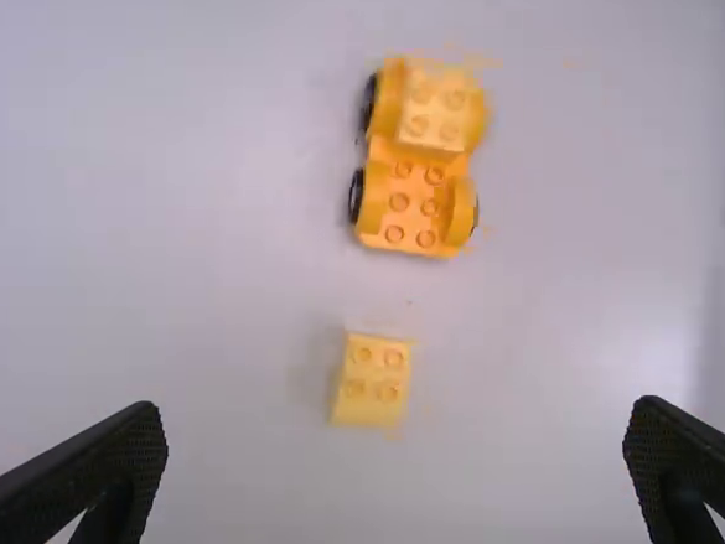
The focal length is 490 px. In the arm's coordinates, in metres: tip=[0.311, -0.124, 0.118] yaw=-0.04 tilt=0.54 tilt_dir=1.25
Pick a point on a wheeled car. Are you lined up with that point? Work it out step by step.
Wheeled car: at (415, 186)
Going straight down, the gripper lands at: (351, 341)
Error right in the image ≈ 0.032 m
Error up in the image ≈ 0.074 m
Image right, in the arm's axes = (cos(yaw), sin(yaw)) = (cos(-0.04), sin(-0.04)) = (0.999, -0.040)
Image up, in the arm's axes = (-sin(yaw), cos(yaw)) = (0.040, 0.999)
Move = error right · image right + error up · image up = 0.032 · (0.999, -0.040) + 0.074 · (0.040, 0.999) = (0.035, 0.073) m
Target = tip + move = (0.311, -0.124) + (0.035, 0.073) = (0.346, -0.051) m
Length of the move = √(0.035² + 0.073²) = 0.081 m
Lined up (within 0.02 m)? 0.081 ≥ 0.02, so no
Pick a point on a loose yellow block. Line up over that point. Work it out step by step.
Loose yellow block: at (374, 381)
Going straight down, the gripper lands at: (351, 341)
Error right in the image ≈ 0.012 m
Error up in the image ≈ -0.020 m
Image right, in the arm's axes = (cos(yaw), sin(yaw)) = (cos(-0.04), sin(-0.04)) = (0.999, -0.040)
Image up, in the arm's axes = (-sin(yaw), cos(yaw)) = (0.040, 0.999)
Move = error right · image right + error up · image up = 0.012 · (0.999, -0.040) + (-0.020) · (0.040, 0.999) = (0.011, -0.020) m
Target = tip + move = (0.311, -0.124) + (0.011, -0.020) = (0.322, -0.144) m
Length of the move = √(0.011² + (-0.020)²) = 0.023 m
Already lined up (within 0.02 m)? 0.023 ≥ 0.02, so no
